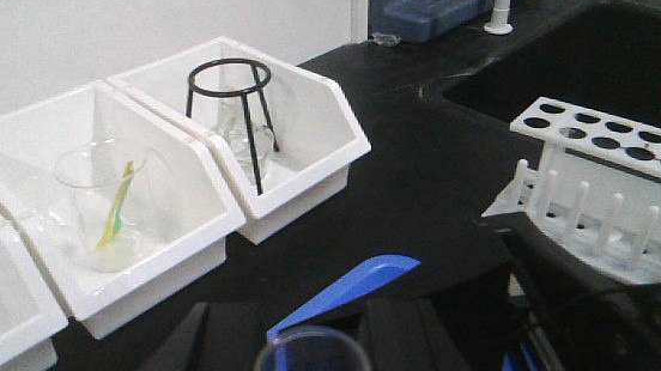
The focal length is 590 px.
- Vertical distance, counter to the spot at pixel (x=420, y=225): 0.0 centimetres
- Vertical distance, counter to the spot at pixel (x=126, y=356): 0.0 centimetres
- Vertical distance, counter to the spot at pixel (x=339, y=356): 30.1 centimetres
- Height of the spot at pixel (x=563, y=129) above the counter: 9.5 centimetres
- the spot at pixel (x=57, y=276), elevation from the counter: 8.5 centimetres
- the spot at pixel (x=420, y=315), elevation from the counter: 29.8 centimetres
